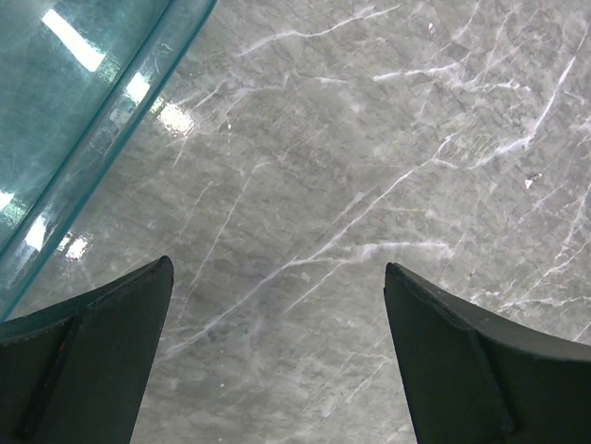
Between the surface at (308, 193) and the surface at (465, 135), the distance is 153 millimeters.
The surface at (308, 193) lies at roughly 268 millimeters from the camera.
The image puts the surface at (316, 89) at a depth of 258 millimeters.
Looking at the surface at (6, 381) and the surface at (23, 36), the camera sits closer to the surface at (6, 381).
